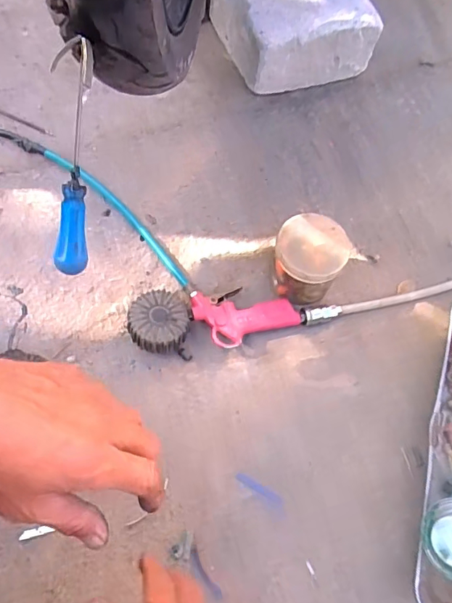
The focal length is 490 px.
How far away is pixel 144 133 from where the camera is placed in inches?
27.22

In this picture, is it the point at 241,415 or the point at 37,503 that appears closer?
the point at 37,503

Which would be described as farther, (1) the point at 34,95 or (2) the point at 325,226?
(1) the point at 34,95

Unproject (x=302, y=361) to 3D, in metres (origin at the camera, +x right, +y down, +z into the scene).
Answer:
(0.090, 0.070, 0.578)

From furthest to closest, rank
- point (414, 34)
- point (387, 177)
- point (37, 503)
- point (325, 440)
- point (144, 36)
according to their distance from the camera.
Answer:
1. point (414, 34)
2. point (387, 177)
3. point (325, 440)
4. point (144, 36)
5. point (37, 503)

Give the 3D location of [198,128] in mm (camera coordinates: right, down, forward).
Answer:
(-41, -253, 704)

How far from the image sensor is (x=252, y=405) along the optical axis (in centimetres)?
55.0

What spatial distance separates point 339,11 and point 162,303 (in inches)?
19.56

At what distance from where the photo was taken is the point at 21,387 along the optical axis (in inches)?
10.96

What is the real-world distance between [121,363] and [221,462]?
157 mm

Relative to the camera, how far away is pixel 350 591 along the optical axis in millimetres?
477

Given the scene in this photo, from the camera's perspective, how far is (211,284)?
1.979 ft

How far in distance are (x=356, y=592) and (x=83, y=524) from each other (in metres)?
0.312

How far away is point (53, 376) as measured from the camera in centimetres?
29.9

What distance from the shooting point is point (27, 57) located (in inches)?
27.84

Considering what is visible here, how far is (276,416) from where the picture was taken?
0.546 meters

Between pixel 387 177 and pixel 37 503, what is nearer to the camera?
pixel 37 503

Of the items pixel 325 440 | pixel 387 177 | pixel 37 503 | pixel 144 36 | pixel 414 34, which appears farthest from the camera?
pixel 414 34

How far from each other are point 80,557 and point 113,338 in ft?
0.737

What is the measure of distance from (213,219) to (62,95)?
0.997 ft

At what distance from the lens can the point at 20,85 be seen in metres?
0.698

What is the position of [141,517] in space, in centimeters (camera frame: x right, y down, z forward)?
(-8.6, 21.7, 49.5)

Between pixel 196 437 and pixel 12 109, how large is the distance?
1.735 feet
